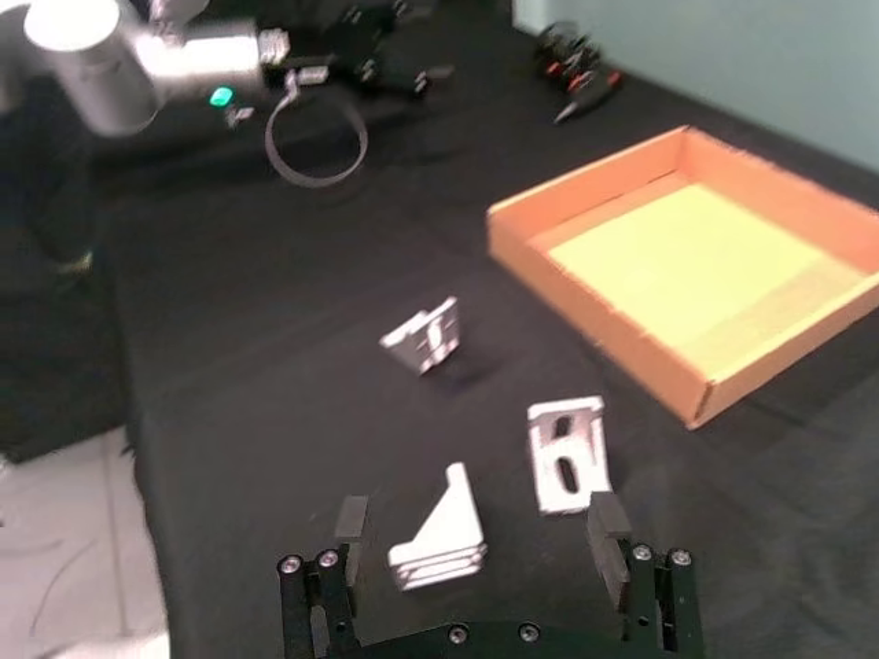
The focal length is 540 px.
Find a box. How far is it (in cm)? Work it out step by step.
Position in the image: (703, 264)
Edges: (599, 160), (814, 347)
Size in the image = sqrt((814 - 599)**2 + (347 - 160)**2) = 285 px
Real size ~ 20.3 cm
Depth = focal length * real size / size in the image = 540 * 20.3 / 285 = 38.5 cm
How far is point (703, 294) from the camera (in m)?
0.368
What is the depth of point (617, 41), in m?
0.993
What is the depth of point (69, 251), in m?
1.023
